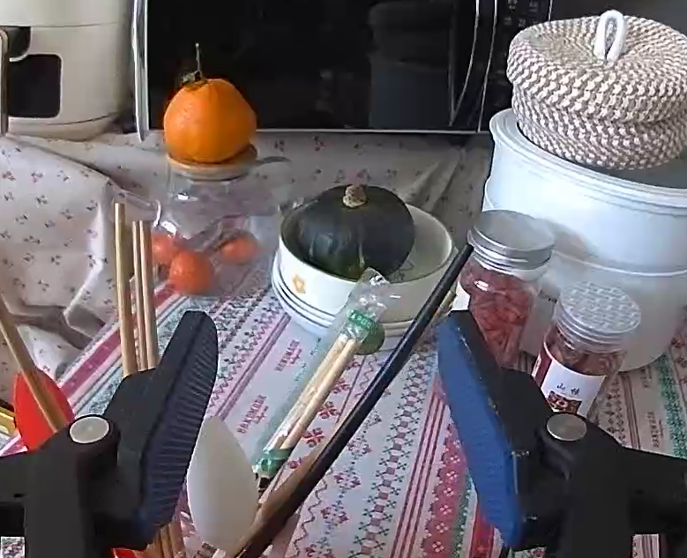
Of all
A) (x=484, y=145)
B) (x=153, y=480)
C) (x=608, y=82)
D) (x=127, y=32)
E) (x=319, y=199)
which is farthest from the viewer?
(x=484, y=145)

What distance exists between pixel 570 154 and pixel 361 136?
294 mm

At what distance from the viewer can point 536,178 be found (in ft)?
1.255

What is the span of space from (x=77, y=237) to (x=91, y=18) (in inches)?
9.82

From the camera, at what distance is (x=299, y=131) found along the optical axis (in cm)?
57.2

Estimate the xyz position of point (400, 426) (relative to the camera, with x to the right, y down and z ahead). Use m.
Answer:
(0.042, 0.109, 0.388)

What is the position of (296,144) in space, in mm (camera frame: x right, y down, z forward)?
(-52, -150, 589)

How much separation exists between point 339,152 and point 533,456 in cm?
55.7

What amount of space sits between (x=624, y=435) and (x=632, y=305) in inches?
4.88

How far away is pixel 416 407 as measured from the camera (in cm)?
40.5

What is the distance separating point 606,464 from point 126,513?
7.1cm

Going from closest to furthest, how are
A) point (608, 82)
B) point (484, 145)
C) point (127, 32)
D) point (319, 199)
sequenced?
point (608, 82) < point (319, 199) < point (127, 32) < point (484, 145)

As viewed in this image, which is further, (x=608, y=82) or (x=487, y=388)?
(x=608, y=82)

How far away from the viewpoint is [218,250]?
1.716 feet

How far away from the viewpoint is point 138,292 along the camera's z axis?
21.9 cm

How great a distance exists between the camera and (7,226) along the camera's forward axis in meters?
0.523

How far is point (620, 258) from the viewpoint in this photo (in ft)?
1.186

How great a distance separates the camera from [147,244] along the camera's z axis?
0.222 m

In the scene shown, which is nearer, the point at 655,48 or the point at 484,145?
the point at 655,48

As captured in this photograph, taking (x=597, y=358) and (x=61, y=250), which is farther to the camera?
(x=61, y=250)

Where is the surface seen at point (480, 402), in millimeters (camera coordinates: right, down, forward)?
(24, 23, 94)

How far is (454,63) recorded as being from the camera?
0.556m

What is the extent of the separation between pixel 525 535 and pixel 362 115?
21.39 inches
